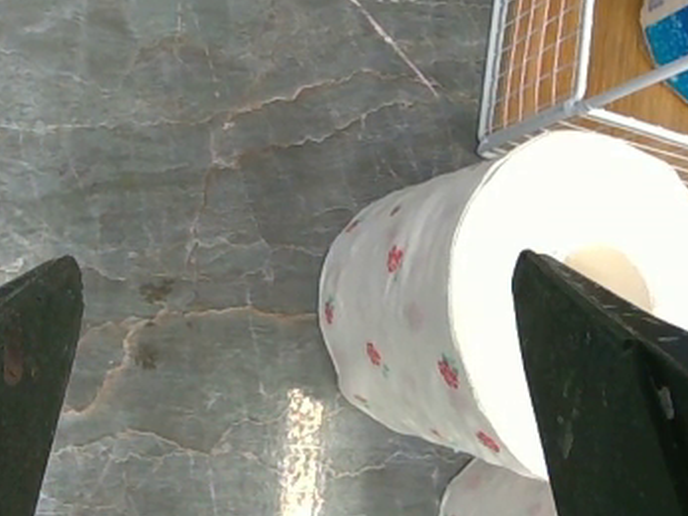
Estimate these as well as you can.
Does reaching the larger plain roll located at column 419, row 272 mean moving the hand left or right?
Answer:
Right
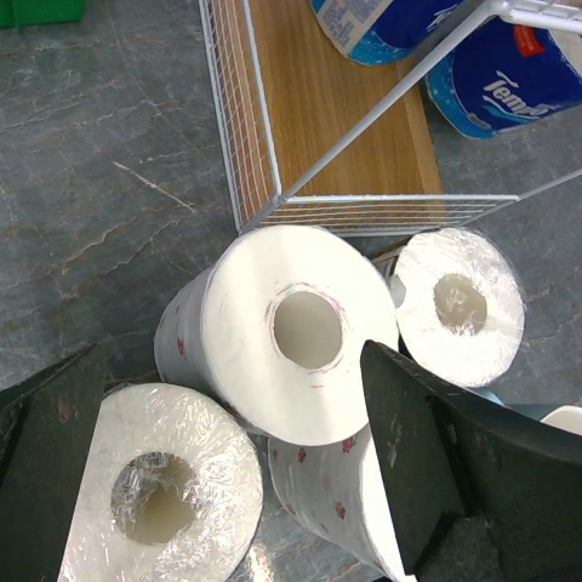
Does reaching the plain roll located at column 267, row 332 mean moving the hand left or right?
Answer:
Right
